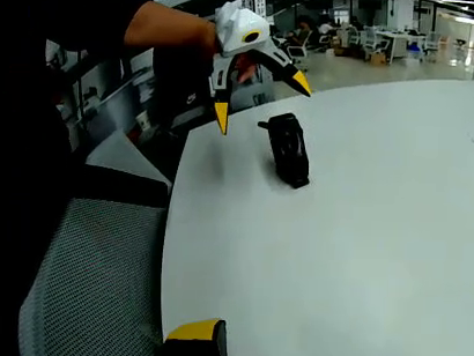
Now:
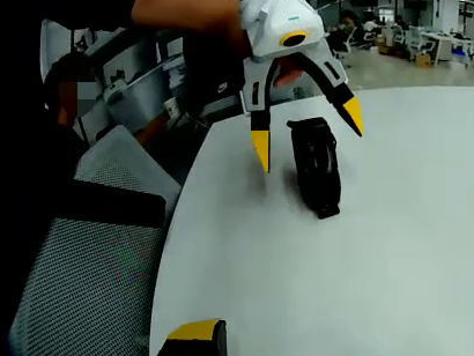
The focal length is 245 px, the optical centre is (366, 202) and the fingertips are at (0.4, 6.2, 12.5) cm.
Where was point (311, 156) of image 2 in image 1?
[286, 140]
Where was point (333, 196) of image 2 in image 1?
[304, 171]
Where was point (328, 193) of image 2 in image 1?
[300, 169]
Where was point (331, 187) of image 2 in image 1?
[301, 166]
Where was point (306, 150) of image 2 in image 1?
[282, 135]
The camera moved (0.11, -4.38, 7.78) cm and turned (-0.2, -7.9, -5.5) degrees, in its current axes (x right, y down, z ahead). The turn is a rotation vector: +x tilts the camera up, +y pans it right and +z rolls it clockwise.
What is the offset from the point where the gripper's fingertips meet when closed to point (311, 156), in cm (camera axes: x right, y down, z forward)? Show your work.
In image 1: (286, 140)
Lens distortion: too large to triangulate
Depth: about 25.5 cm
Right of the camera: about -5.9 cm
Down from the camera: about -5.0 cm
From the fingertips = (right, down, depth) - fingertips = (-5.9, -5.0, 25.5) - (0.4, 6.2, 12.5) = (-6.3, -11.2, 13.0) cm
Between the fingers? no
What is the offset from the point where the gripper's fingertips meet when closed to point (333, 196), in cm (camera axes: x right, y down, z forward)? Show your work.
In image 1: (304, 171)
Lens distortion: small
With the camera's turn undone = (304, 171) rotated by (0.2, 7.9, 5.5) degrees = (342, 167)
Disparity in y = 167 - 196 = -29 px
Pixels from centre = 167 - 202 = -35 px
Depth = (focal length * move down - pixels from centre * move ahead) / disparity = (245 * (-4.38) - (-35) * 7.78) / (-29) = (-1073.1 - (-272.3)) / (-29) = -800.8 / (-29) = 27.6 cm
Right of the camera = (x - centre x) * depth / focal length = (333 - 366) * 27.6 / 245 = -3.7 cm
Down from the camera = (y - centre y) * depth / focal length = (196 - 202) * 27.6 / 245 = -0.7 cm
From the fingertips = (right, down, depth) - fingertips = (-3.7, -0.7, 27.6) - (0.4, 6.2, 12.5) = (-4.1, -6.9, 15.1) cm
Between the fingers? no
